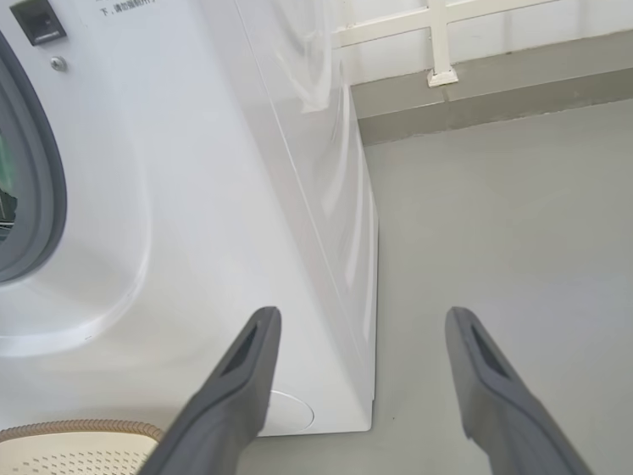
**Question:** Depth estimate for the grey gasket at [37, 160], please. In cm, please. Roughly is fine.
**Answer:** About 28 centimeters from the camera.

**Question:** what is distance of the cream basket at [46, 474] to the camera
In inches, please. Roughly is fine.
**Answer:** About 18 inches.

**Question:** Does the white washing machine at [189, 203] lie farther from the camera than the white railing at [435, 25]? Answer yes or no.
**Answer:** no

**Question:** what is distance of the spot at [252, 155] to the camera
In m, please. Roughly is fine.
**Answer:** Close to 0.24 meters.

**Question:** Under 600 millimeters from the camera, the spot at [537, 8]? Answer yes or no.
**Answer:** no

